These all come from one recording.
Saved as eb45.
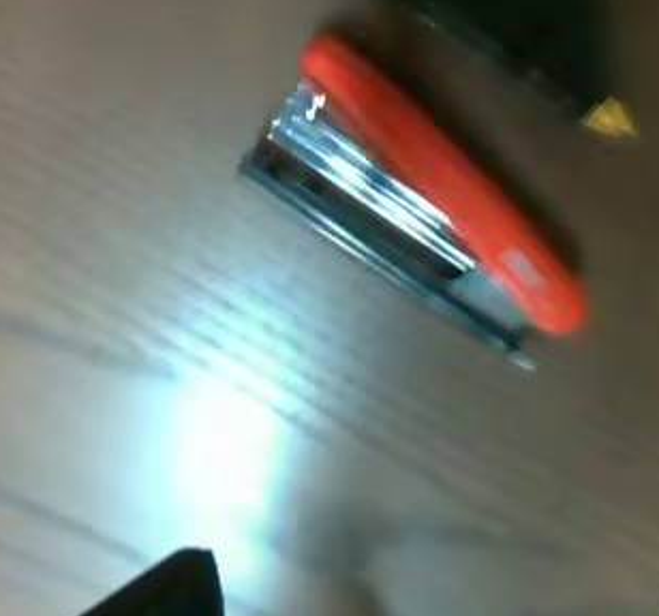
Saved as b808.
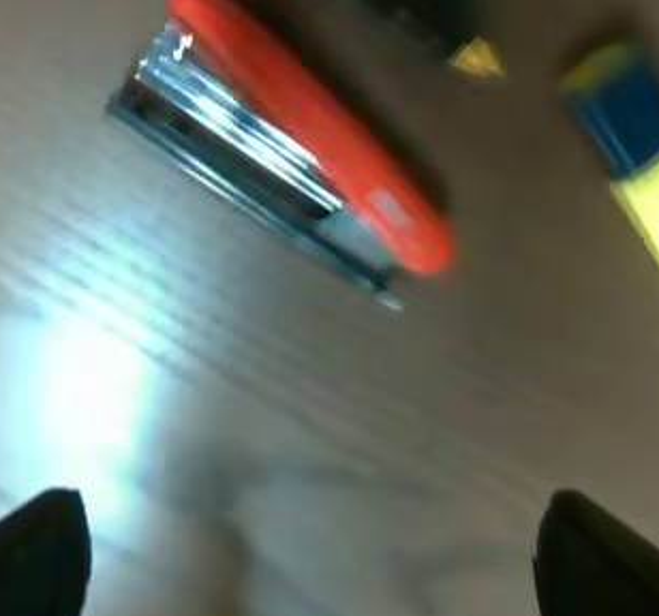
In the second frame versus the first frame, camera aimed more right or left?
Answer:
right
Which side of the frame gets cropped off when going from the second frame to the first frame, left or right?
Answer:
right
